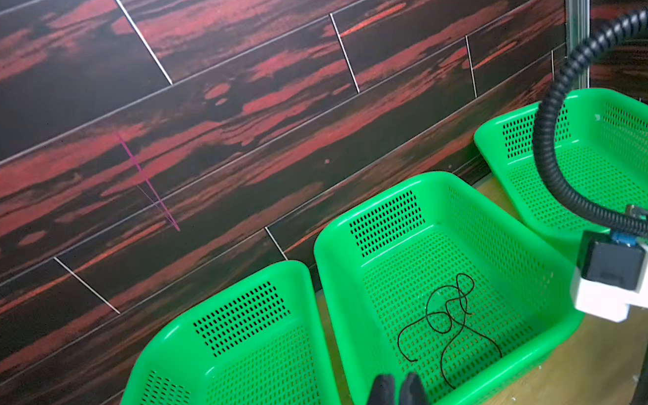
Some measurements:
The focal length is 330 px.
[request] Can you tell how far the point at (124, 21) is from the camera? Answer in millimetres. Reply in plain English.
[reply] It's roughly 435mm from the lens.
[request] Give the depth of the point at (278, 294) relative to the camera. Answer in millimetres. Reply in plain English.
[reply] 578mm or so.
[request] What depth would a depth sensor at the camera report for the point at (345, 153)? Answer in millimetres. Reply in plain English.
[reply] It's roughly 568mm from the lens.
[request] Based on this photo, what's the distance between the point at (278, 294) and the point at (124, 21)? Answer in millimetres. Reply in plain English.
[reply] They're about 392mm apart.
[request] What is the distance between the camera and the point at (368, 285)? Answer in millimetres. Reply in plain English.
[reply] It's 566mm away.
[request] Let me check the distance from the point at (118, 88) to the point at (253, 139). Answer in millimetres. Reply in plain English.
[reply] Looks like 157mm.
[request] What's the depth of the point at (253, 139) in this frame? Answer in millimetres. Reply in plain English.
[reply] Roughly 518mm.
